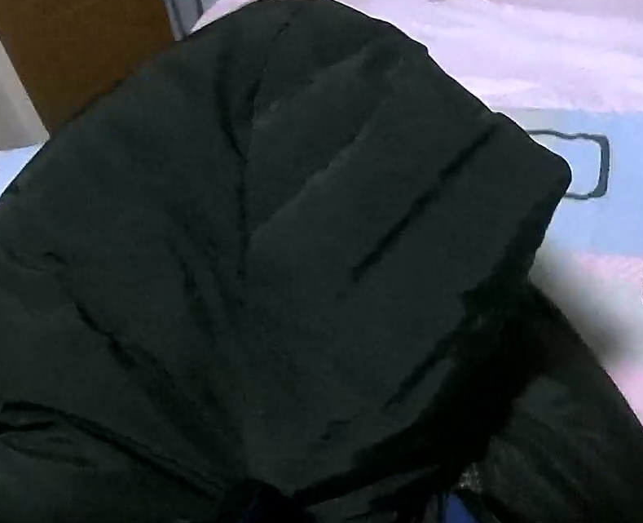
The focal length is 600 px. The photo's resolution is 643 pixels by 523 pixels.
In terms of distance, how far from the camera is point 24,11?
1896mm

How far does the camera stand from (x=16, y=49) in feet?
6.611

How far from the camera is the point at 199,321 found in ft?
0.484

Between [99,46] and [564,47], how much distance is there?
1.816 metres

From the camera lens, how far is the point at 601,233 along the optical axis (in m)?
0.227

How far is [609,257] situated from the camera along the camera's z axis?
0.217 meters

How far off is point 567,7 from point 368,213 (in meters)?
0.463

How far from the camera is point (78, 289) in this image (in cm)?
15.1

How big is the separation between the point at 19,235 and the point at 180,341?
0.058 metres

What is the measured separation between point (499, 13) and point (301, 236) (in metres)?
0.458

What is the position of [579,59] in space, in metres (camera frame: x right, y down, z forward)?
(0.202, -0.168, 0.443)

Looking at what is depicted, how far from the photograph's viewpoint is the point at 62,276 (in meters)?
0.153

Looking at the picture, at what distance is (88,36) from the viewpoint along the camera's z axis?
188.8cm

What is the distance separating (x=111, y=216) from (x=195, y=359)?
45 mm

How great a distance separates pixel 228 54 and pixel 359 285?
7.5 centimetres

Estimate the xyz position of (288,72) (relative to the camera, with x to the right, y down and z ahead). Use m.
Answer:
(-0.009, -0.051, 0.160)

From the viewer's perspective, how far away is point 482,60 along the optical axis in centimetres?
47.1

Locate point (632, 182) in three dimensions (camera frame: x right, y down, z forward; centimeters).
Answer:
(13.8, -4.0, 24.9)
